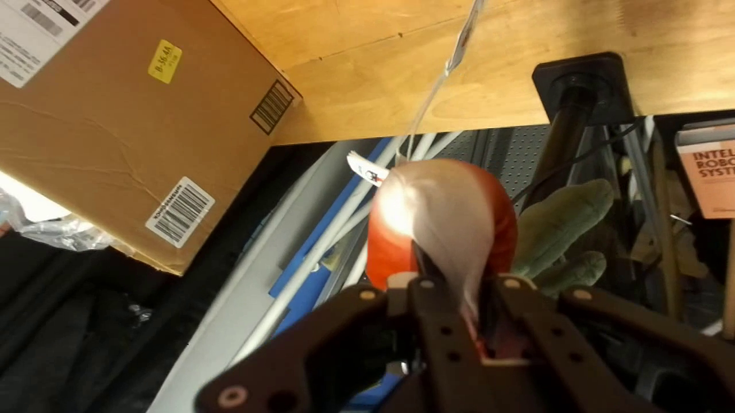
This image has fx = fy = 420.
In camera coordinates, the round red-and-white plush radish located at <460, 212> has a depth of 154 millimeters.
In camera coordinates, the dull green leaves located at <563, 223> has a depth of 191 millimeters.
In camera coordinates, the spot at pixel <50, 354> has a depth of 703 millimeters.
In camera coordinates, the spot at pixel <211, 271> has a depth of 970 millimeters.
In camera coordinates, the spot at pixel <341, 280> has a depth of 1357 millimeters.
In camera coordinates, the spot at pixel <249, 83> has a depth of 578 millimeters.
